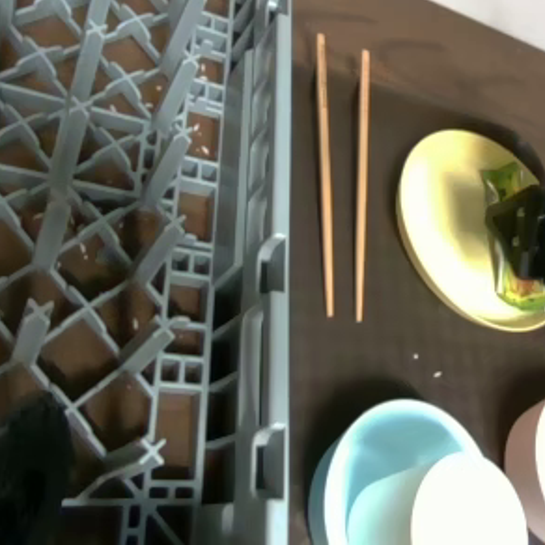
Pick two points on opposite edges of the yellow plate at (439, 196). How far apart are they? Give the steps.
Actual size ~ 17.6 cm
Edges: (449, 131), (498, 328)
Size in the image = sqrt((498 - 449)**2 + (328 - 131)**2) = 203 px
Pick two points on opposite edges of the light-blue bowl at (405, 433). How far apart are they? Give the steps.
Actual size ~ 10.2 cm
Edges: (308, 511), (448, 414)
Size in the image = sqrt((448 - 308)**2 + (511 - 414)**2) = 170 px
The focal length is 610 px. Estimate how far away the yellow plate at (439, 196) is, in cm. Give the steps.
Depth = focal length * actual size / size in the image = 610 * 17.6 / 203 = 52.9 cm
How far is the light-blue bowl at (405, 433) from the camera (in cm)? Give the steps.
Depth = focal length * actual size / size in the image = 610 * 10.2 / 170 = 36.6 cm
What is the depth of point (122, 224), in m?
0.37
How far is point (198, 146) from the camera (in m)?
0.42
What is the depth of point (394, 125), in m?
0.53
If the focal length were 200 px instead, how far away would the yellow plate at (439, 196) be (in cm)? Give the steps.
Depth = focal length * actual size / size in the image = 200 * 17.6 / 203 = 17.3 cm
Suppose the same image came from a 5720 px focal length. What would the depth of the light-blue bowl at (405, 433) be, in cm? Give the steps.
Depth = focal length * actual size / size in the image = 5720 * 10.2 / 170 = 343.2 cm
